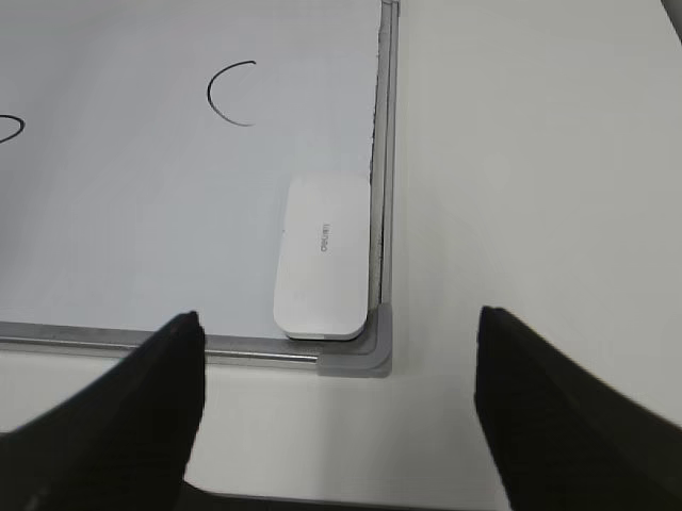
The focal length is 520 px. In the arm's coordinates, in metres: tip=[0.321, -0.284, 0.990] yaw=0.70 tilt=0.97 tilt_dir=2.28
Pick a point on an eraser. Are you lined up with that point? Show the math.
Eraser: at (322, 257)
Where the gripper would land if lowered straight down: (338, 471)
Error right in the picture ~ -0.008 m
Error up in the picture ~ 0.130 m
Picture right, in the arm's axes = (cos(yaw), sin(yaw)) = (cos(0.70), sin(0.70)) = (0.765, 0.644)
Picture up, in the arm's axes = (-sin(yaw), cos(yaw)) = (-0.644, 0.765)
Move = error right * picture right + error up * picture up = -0.008 * (0.765, 0.644) + 0.130 * (-0.644, 0.765) = (-0.090, 0.094) m
Target = tip + move = (0.321, -0.284) + (-0.090, 0.094) = (0.231, -0.190) m
Length of the move = sqrt((-0.090)**2 + 0.094**2) = 0.130 m
Lined up (within 0.02 m)? 0.130 >= 0.02, so no
